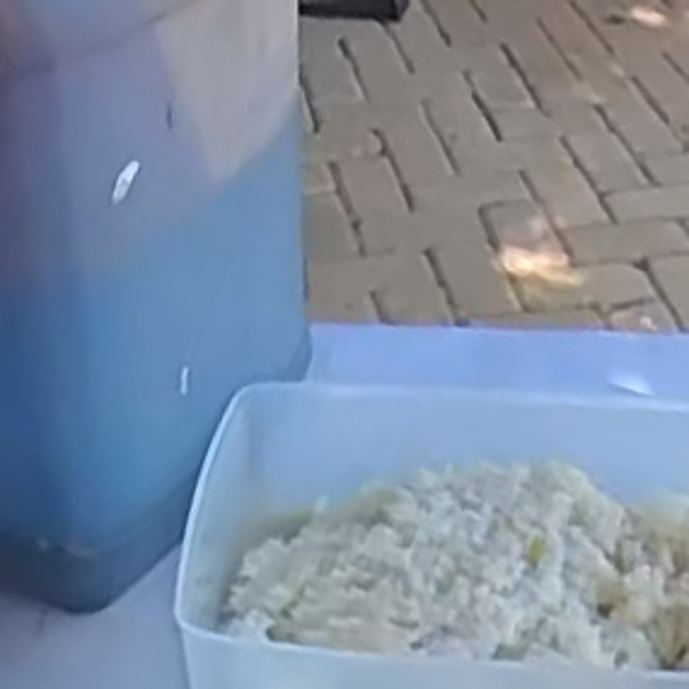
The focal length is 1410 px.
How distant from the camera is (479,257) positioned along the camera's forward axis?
2232mm

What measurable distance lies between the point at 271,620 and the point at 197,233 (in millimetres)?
142

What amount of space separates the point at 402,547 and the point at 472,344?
0.513ft

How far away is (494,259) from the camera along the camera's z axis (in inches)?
87.75

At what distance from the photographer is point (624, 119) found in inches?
100.41

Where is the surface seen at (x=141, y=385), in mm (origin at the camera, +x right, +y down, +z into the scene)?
(-70, 14, 495)

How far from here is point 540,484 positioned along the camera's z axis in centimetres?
54.1

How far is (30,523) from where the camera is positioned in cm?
50.8

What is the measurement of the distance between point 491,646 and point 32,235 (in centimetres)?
20.9

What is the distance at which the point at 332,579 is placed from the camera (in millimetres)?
520

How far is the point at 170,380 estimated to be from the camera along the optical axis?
1.653 ft

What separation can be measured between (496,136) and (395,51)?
0.433m

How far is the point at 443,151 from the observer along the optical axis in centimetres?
248.4

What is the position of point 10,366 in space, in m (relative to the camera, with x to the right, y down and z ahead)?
(-0.109, 0.007, 0.466)

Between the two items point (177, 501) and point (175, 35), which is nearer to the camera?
point (175, 35)

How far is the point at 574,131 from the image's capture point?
2516mm

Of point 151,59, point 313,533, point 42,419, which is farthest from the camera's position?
point 313,533

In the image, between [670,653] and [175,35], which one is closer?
[175,35]

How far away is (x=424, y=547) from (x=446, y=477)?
3.6cm

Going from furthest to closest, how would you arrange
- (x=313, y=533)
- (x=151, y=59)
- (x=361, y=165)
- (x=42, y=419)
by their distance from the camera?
(x=361, y=165)
(x=313, y=533)
(x=42, y=419)
(x=151, y=59)

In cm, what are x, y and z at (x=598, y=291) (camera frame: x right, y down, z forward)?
(38.2, -8.0, 211.4)

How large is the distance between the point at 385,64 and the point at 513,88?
26.9 cm

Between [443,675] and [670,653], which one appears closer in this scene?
[443,675]
